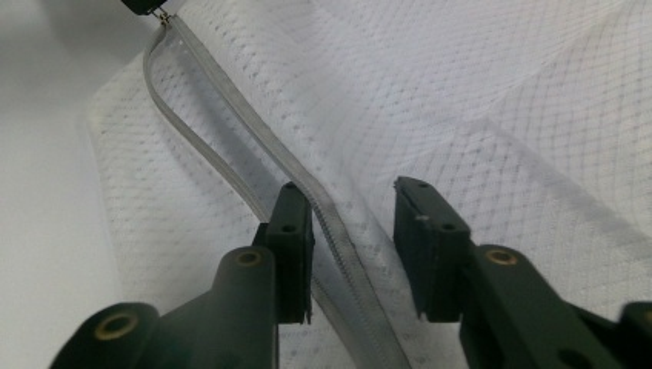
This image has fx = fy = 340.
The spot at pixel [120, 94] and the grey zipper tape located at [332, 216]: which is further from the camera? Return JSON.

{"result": "spot at pixel [120, 94]"}

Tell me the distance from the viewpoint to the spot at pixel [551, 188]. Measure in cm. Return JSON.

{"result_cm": 13.8}

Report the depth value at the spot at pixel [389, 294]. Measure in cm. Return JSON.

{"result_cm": 8.9}

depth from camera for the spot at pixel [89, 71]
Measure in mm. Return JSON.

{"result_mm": 208}

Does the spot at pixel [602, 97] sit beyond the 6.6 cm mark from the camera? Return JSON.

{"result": true}

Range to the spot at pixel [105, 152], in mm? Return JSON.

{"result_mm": 171}

